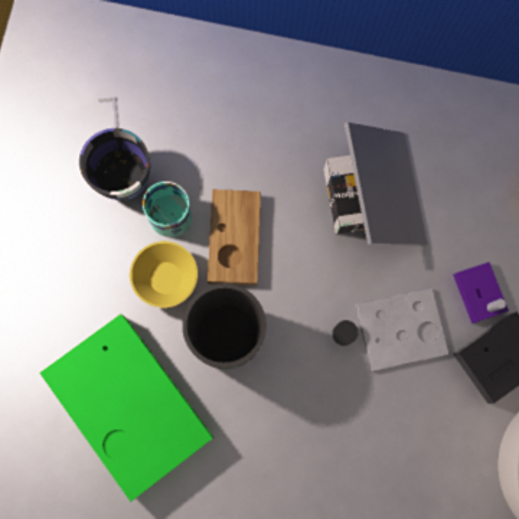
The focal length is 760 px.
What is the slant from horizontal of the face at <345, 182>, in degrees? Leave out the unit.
0
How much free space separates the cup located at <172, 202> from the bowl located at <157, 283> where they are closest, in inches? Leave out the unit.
0.5
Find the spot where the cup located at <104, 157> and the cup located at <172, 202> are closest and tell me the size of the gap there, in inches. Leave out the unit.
0.4
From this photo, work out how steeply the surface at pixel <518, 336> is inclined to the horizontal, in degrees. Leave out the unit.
0
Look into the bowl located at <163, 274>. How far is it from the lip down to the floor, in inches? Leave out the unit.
1.2
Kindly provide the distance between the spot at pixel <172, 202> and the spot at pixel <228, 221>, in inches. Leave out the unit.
3.0
